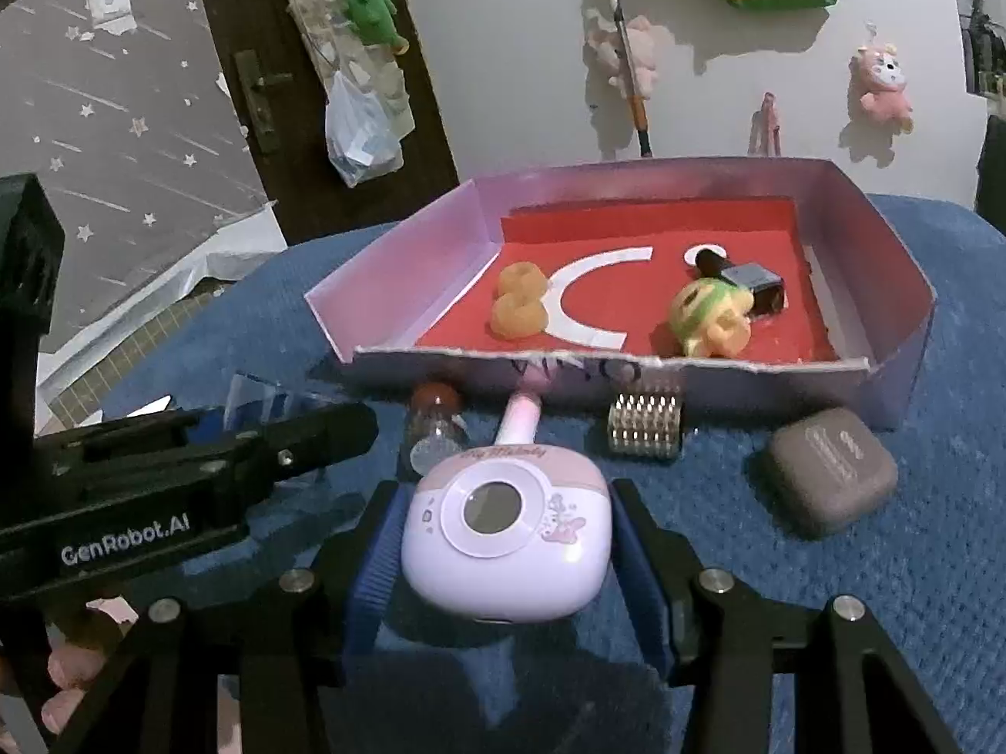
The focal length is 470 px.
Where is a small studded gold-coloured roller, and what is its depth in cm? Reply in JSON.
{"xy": [645, 421], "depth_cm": 18.3}
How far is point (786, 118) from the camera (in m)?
1.031
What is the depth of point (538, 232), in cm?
40.4
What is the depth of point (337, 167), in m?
1.038
